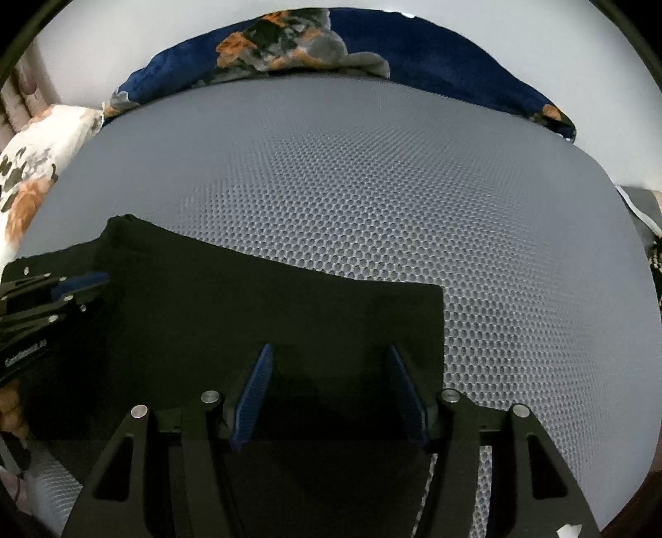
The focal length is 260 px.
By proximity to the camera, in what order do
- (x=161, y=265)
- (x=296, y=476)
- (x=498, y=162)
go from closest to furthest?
1. (x=296, y=476)
2. (x=161, y=265)
3. (x=498, y=162)

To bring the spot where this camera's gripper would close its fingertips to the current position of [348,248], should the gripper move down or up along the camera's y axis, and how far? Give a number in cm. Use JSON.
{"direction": "up", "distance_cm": 5.7}

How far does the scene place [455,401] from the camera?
7.2 cm

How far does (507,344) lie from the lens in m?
0.14

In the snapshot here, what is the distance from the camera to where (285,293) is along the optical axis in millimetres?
148

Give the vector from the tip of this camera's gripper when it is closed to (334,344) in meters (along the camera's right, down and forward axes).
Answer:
(0.002, -0.003, 0.003)

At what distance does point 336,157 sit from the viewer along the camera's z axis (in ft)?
0.69

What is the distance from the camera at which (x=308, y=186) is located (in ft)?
0.64

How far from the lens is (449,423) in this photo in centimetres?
6.4

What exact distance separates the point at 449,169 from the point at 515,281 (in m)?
0.12

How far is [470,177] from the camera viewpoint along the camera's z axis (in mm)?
199

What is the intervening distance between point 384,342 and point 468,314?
0.06 meters

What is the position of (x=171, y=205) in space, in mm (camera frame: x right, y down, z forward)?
(-146, -69, 196)

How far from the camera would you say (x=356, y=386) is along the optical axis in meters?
0.12

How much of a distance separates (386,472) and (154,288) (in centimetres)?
18.6

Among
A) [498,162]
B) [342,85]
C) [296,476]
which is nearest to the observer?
[296,476]

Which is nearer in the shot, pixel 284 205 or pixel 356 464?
pixel 356 464

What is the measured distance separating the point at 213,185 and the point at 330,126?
0.439 ft

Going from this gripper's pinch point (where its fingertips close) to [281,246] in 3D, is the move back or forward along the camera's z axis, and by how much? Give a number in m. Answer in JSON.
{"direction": "forward", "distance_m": 0.044}

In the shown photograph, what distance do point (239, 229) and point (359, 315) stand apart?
11.0cm

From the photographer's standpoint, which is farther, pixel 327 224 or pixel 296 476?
pixel 327 224

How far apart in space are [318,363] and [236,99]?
364 mm

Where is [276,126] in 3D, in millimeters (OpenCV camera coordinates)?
(-58, -168, 238)

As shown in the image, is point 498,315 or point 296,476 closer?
point 296,476

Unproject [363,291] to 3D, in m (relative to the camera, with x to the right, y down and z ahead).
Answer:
(0.019, 0.006, 0.146)

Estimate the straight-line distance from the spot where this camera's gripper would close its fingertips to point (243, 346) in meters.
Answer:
0.05

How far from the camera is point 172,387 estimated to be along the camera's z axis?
0.403 ft
